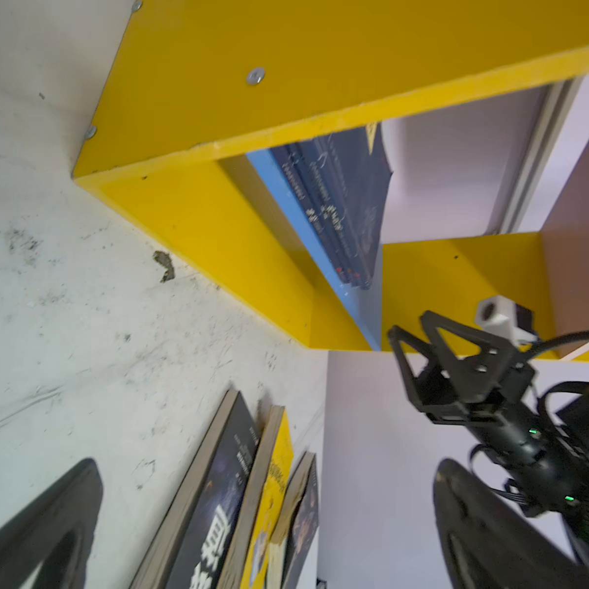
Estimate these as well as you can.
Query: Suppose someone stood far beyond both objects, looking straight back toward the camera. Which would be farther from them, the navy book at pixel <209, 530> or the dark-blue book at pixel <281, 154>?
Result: the dark-blue book
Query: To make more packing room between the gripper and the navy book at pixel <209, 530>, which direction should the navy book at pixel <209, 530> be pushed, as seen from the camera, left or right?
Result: left
